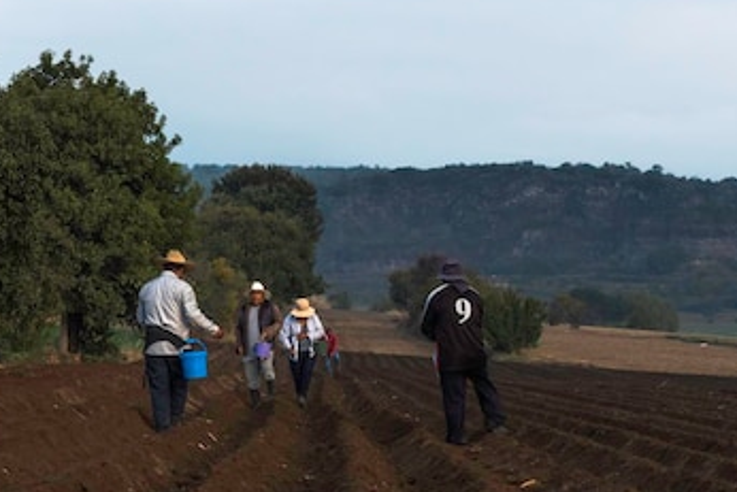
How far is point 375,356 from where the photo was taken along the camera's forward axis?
69485mm

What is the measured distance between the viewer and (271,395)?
25.0 metres

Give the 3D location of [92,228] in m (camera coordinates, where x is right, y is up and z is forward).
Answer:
(-7.04, 0.44, 39.47)

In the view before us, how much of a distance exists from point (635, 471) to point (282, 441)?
4715 mm

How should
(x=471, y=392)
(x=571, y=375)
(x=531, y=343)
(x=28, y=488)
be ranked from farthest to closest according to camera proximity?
(x=531, y=343)
(x=571, y=375)
(x=471, y=392)
(x=28, y=488)

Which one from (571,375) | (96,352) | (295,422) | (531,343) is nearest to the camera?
(295,422)

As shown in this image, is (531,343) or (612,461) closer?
(612,461)

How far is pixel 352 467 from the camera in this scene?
601 inches

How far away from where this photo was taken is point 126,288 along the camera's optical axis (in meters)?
42.4

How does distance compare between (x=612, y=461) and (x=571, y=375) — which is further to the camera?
(x=571, y=375)

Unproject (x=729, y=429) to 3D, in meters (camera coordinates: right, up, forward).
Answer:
(5.29, -2.70, 23.19)

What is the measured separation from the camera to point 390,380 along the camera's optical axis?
42406 millimetres

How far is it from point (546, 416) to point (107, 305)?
1867 centimetres

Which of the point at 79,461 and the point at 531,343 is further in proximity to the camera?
the point at 531,343

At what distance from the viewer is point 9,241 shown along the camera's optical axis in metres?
34.5

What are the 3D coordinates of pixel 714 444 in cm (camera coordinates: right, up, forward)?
(411, -236, 1877)

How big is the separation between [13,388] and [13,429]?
5240mm

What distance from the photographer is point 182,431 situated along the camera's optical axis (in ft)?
59.1

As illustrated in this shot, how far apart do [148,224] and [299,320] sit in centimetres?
2040

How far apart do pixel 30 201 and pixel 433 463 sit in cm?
2194

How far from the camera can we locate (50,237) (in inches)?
1467

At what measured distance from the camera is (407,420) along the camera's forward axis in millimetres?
22260

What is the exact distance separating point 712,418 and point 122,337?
3888 centimetres
